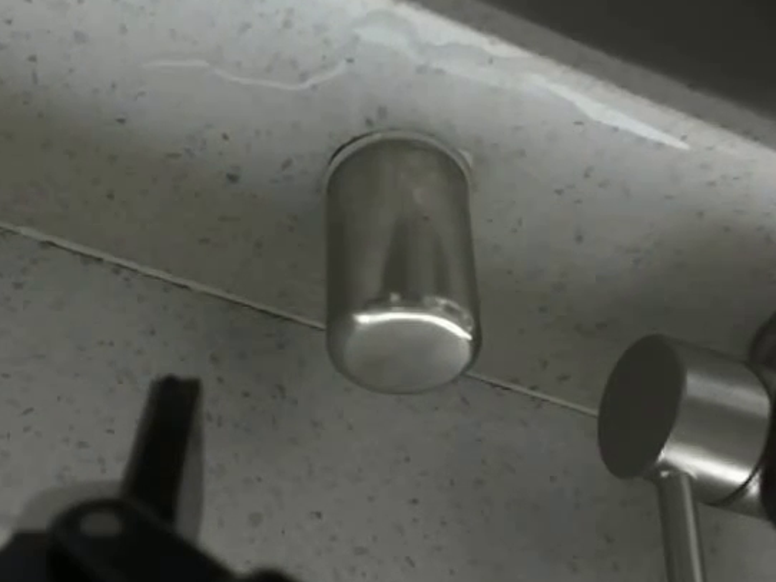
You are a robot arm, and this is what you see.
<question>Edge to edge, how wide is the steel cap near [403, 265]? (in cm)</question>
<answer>4.0</answer>
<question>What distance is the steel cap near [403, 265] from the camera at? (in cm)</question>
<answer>27.7</answer>
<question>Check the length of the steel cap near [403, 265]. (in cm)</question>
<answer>7.6</answer>
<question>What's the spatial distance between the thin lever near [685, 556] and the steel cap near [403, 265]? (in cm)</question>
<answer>11.0</answer>
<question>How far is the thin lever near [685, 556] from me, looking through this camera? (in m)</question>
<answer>0.283</answer>
